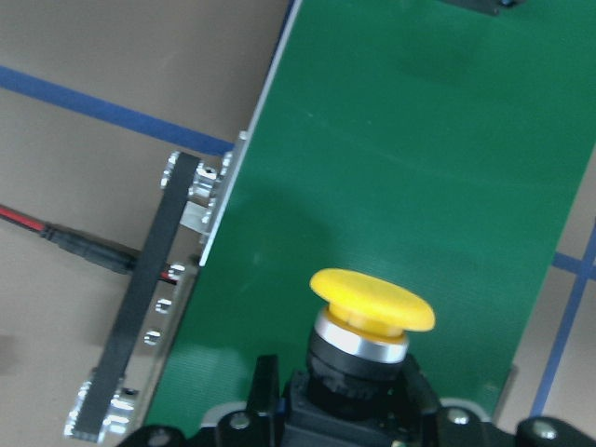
**Question:** What's the horizontal offset of the yellow button at pixel column 371, row 304 from the tool tip in this view, in inches?
**Answer:** right by 0.3 in

**Question:** Compute the depth of the yellow button at pixel column 371, row 304 in camera coordinates. Use inches.
**Answer:** around 5.0 in

**Question:** How much higher or lower than the tool line is the yellow button at pixel column 371, row 304, as seen by the wrist camera, in inches?
**Answer:** up by 1.5 in

